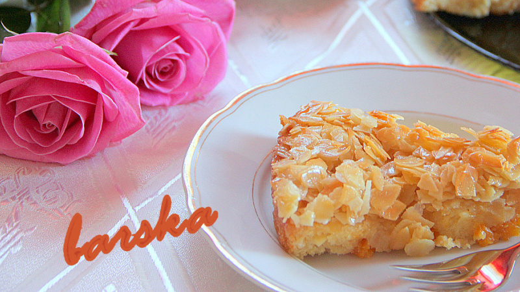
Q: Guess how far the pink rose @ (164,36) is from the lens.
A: 37.5 cm
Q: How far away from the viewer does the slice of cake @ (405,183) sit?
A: 32.9 cm
